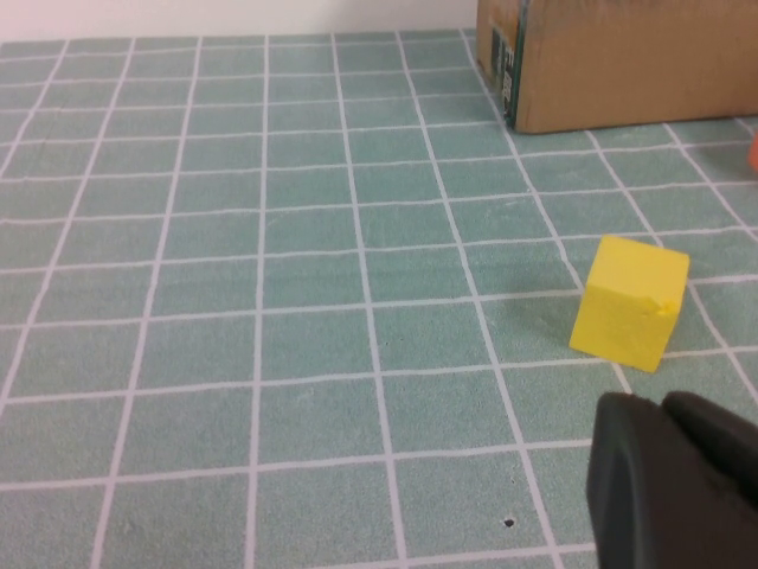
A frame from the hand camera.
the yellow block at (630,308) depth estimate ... 10.8 inches
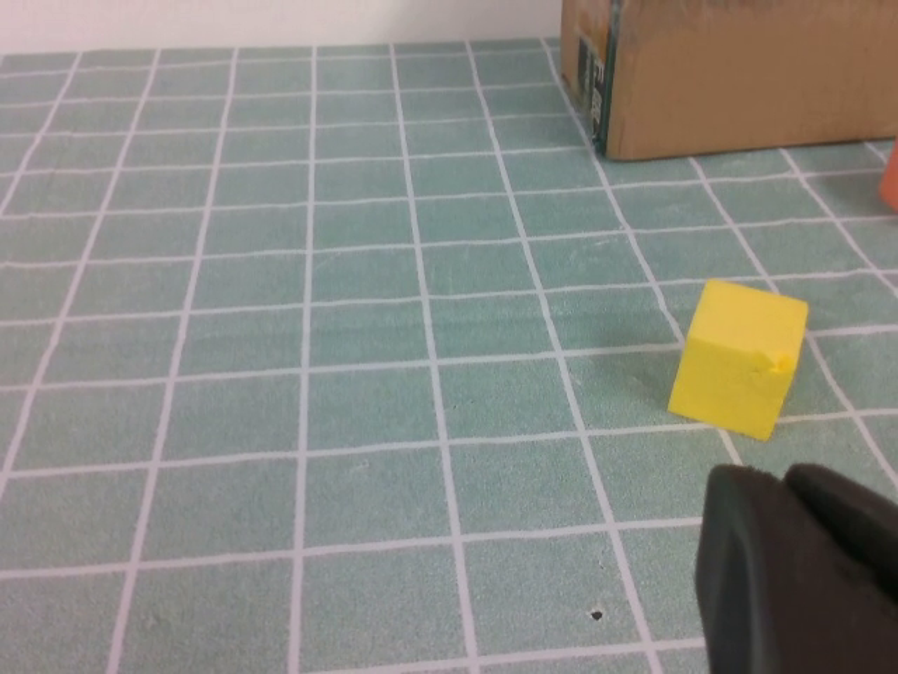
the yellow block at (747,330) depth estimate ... 11.1 inches
